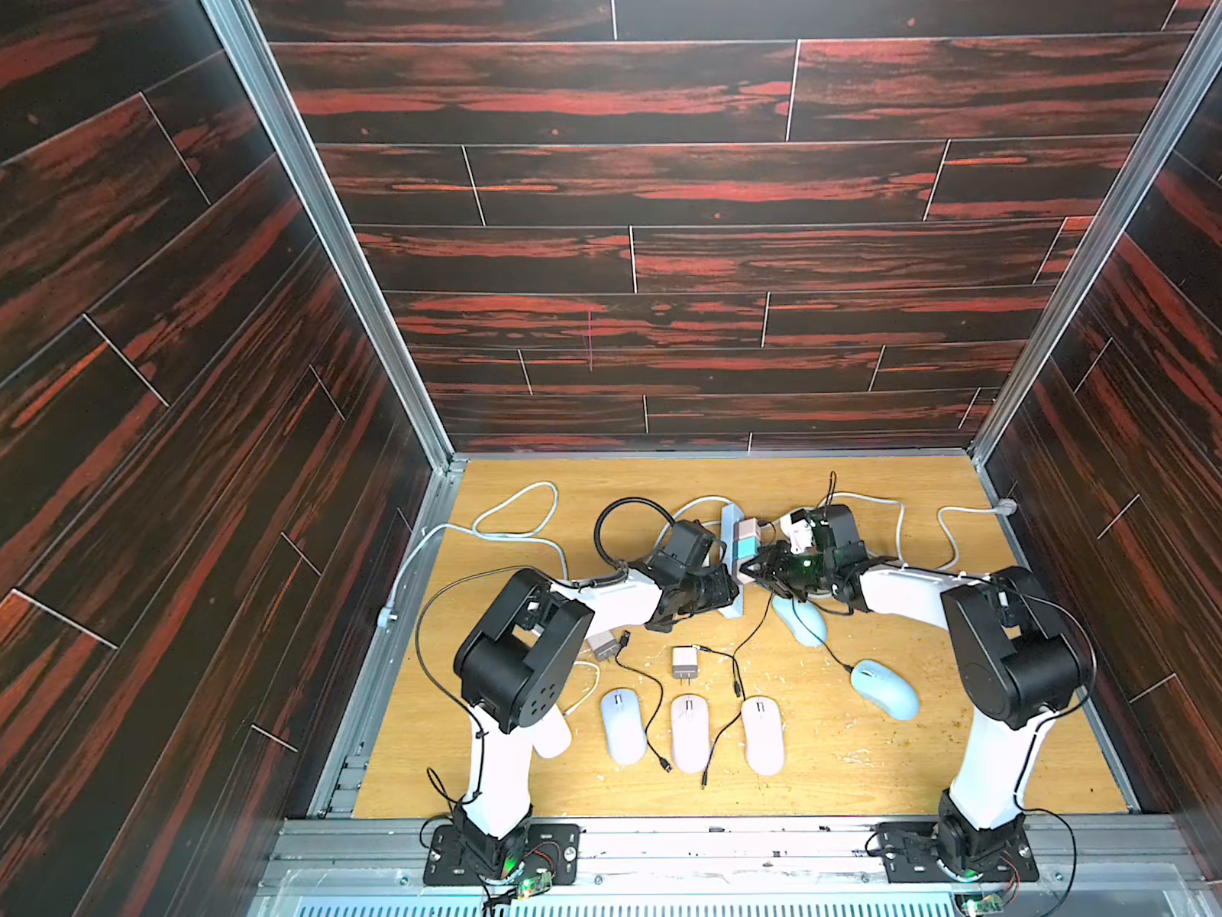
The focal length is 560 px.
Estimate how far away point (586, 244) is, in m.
0.889
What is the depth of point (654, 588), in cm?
70.4
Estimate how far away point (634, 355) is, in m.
1.051
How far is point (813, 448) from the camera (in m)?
1.231
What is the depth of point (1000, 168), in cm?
80.2
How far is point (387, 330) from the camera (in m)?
1.000
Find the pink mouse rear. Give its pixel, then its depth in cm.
(764, 736), 83.6 cm
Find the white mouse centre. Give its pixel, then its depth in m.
(622, 708), 0.849 m
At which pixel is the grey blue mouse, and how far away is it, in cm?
(877, 684), 88.6 cm
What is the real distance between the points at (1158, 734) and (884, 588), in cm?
49.4
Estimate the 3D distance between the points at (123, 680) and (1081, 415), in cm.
132.1
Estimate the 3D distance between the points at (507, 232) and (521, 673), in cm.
70.1
